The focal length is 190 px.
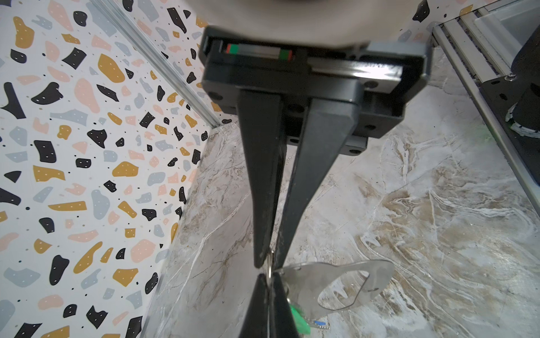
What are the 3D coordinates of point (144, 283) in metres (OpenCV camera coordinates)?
(-0.328, 0.265, 0.509)

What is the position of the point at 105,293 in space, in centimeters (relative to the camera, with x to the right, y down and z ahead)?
(-37.2, 24.8, 43.6)

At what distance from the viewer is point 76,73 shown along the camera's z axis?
1.454 ft

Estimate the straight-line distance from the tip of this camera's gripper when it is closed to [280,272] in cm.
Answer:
1.0

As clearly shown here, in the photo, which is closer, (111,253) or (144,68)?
(111,253)

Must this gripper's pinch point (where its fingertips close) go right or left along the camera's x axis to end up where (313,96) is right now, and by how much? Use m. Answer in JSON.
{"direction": "right", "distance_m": 0.020}

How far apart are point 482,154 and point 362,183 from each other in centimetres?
17.8

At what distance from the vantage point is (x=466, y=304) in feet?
0.781

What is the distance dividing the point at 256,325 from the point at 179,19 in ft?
2.261

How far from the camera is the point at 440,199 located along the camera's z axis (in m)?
0.301

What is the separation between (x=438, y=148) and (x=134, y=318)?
2.497 feet

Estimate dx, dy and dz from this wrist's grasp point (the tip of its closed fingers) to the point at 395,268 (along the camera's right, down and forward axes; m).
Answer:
(0.199, 0.078, 0.194)

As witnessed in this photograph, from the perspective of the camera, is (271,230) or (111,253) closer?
(271,230)

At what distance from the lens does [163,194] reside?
1.930ft

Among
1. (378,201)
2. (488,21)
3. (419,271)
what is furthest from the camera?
(488,21)

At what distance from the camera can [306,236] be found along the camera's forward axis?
14.82 inches

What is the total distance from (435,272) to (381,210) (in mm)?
104

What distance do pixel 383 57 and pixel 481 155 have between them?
37.3 cm

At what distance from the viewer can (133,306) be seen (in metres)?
0.480

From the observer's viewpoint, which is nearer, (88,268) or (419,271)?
(419,271)

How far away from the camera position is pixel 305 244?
1.214 ft

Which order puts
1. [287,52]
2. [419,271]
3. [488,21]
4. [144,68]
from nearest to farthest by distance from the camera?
[287,52], [419,271], [488,21], [144,68]

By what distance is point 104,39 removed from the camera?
50.2cm

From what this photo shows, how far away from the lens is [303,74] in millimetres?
78

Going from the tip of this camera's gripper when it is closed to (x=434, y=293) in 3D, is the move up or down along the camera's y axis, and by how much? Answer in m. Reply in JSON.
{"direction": "down", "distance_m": 0.095}

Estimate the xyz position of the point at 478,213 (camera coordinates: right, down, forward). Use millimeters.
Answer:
(308, 47, 272)

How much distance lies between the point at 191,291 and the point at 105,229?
0.814 ft
